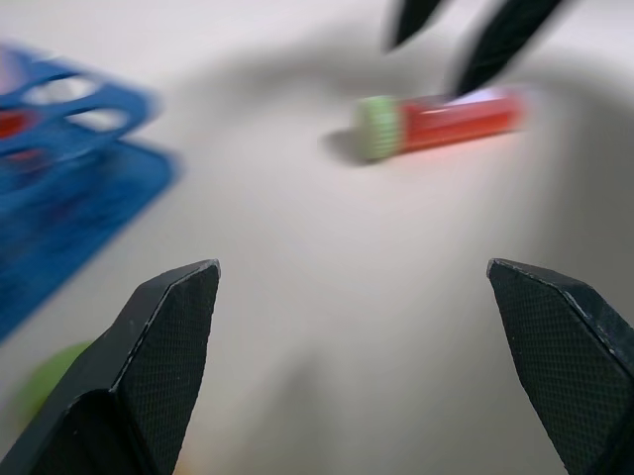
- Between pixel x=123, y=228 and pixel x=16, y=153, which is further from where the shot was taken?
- Pixel x=123, y=228.
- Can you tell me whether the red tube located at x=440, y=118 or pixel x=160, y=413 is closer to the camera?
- Pixel x=160, y=413.
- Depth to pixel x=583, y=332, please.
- 64 mm.
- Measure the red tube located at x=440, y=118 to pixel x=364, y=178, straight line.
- 55 mm.
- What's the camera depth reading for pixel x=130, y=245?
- 183 mm.
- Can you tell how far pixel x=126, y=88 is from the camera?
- 192 mm.
